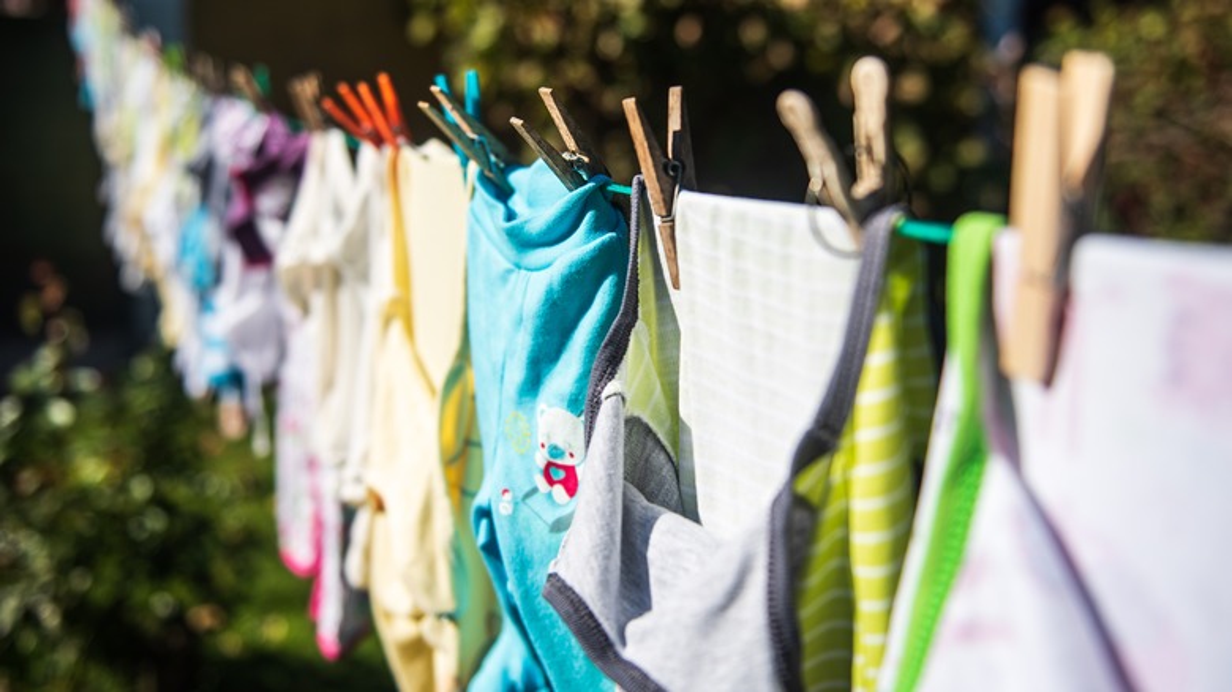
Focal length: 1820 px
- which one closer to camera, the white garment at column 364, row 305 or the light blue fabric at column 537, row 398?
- the light blue fabric
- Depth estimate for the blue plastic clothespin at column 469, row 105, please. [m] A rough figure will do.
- 1.14 m
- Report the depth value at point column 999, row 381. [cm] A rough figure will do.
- 78 cm
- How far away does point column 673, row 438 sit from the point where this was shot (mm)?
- 983 mm
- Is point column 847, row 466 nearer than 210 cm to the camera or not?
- yes
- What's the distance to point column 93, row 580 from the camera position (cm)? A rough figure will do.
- 168 cm
